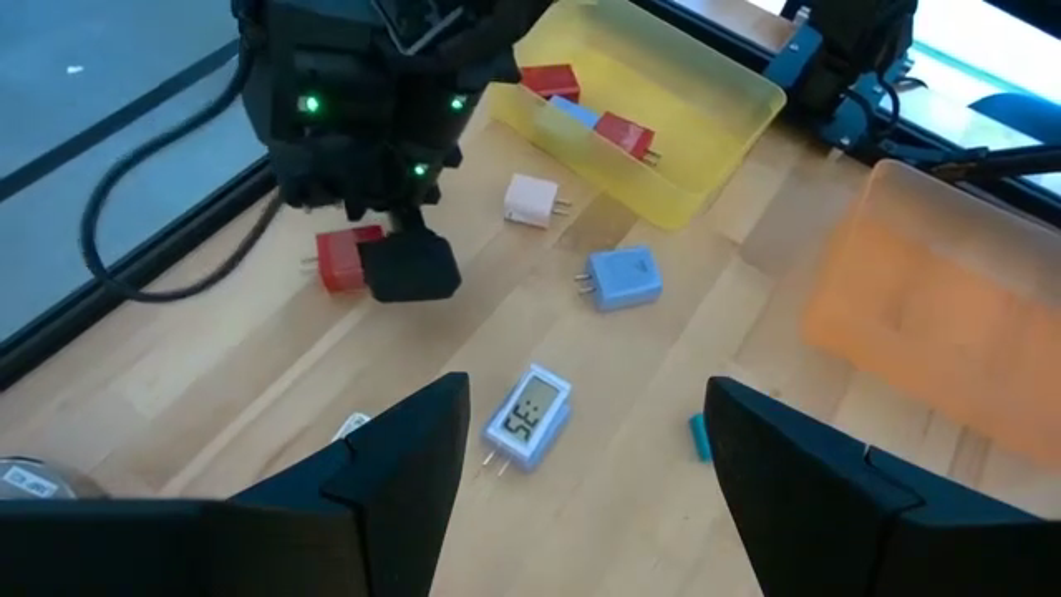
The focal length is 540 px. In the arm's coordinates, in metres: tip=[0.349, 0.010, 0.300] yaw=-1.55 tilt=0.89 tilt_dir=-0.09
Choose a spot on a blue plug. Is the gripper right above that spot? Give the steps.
Blue plug: at (620, 276)
Going straight down, the gripper lands at: (495, 553)
Gap right in the picture ≈ 0.096 m
Gap up in the picture ≈ 0.213 m
Picture right, in the arm's axes = (cos(yaw), sin(yaw)) = (cos(-1.55), sin(-1.55)) = (0.021, -1.000)
Picture up, in the arm's axes = (-sin(yaw), cos(yaw)) = (1.000, 0.021)
Move = gap right × picture right + gap up × picture up = 0.096 × (0.021, -1.000) + 0.213 × (1.000, 0.021) = (0.215, -0.092) m
Target = tip + move = (0.349, 0.010) + (0.215, -0.092) = (0.564, -0.082) m
Distance to move = √(0.215² + (-0.092)²) = 0.234 m
Lined up (within 0.02 m)? 0.234 ≥ 0.02, so no
